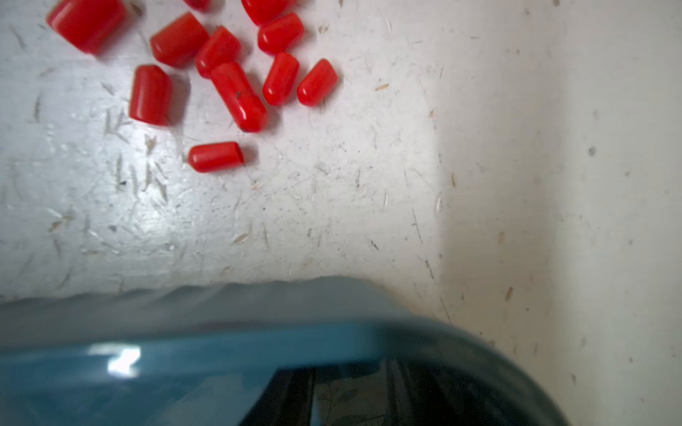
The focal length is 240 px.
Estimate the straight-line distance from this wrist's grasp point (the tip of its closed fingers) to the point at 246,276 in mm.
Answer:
47

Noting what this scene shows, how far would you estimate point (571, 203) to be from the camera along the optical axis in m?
0.122

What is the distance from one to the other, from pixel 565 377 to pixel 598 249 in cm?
6.5

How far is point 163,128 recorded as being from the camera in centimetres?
9.0

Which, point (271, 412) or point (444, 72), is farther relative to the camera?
point (444, 72)

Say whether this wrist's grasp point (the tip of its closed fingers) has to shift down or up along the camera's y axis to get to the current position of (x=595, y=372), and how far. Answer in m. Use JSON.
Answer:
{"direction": "down", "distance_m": 0.032}

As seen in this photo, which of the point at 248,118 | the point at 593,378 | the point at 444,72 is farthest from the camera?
the point at 593,378

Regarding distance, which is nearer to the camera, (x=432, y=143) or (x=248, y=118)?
(x=248, y=118)

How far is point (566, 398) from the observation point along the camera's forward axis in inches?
4.97

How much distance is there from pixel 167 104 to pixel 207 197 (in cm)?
3.4

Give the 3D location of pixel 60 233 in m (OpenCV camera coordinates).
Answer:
(-0.102, 0.008, 0.086)

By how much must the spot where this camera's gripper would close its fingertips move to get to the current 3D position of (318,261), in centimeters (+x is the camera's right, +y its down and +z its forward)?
(-1.1, -3.1, 0.6)

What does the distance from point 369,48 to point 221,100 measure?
64 millimetres

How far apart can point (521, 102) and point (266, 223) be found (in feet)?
0.426

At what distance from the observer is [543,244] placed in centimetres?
12.0

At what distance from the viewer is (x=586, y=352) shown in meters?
0.127

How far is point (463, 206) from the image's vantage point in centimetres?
11.2

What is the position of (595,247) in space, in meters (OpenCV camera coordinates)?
(0.133, 0.018, 0.126)

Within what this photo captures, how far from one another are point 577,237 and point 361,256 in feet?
0.377

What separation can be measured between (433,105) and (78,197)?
14.3 centimetres

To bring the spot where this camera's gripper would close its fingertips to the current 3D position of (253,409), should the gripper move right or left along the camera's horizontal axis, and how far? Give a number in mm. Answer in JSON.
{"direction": "left", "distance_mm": 24}

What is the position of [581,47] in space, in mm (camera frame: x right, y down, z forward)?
(119, -76, 119)

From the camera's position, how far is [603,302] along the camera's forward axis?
12.8 cm

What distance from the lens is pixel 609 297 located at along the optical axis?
0.128m

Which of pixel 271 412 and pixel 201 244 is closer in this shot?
pixel 271 412

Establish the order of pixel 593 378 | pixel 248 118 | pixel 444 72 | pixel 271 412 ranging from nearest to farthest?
pixel 271 412 < pixel 248 118 < pixel 444 72 < pixel 593 378

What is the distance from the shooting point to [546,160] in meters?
0.119
